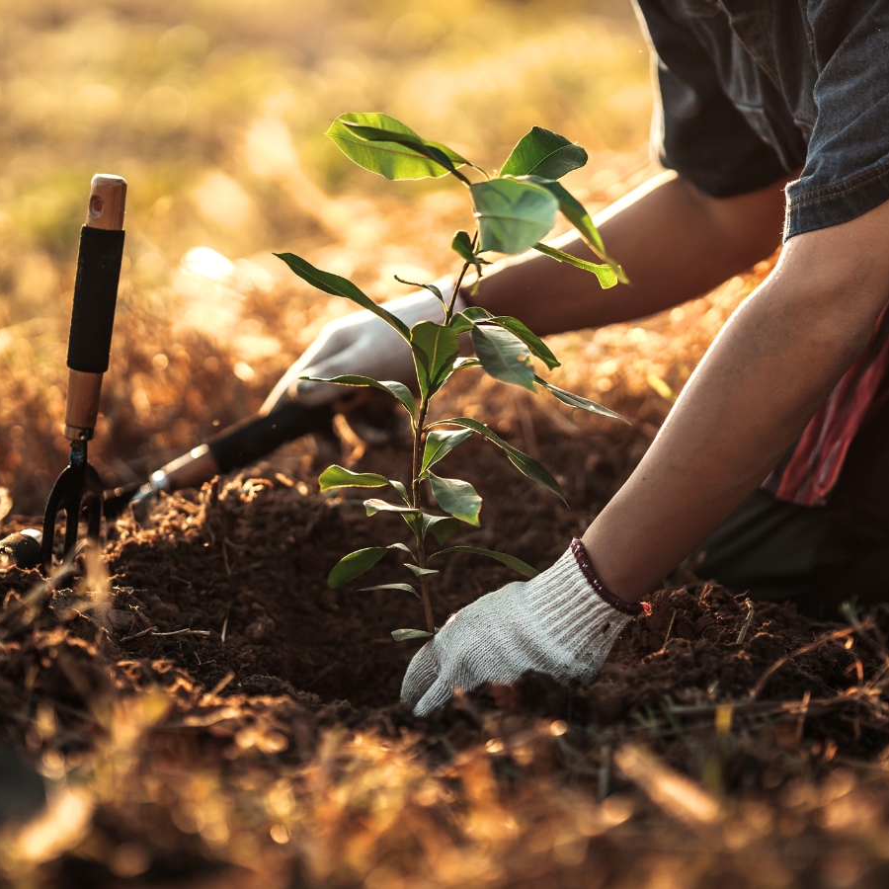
Can the hand, opened 1 centimetre, get around the black rubber grip at (95,299)? Answer yes or no.
Answer:
no
Guess how far the white knit glove at (521,636) is from the lens. (Unit: cm) Leave out the unit.
Answer:
89.6
How long is the hand fork tool, as best you can tell (cm)? Leave out the unit.
Answer:
26.7
I'm wondering how far the white knit glove at (521,636) is from the hand fork tool at (89,363). (Unit: cm) Leave out the unit.
Answer:
35.5
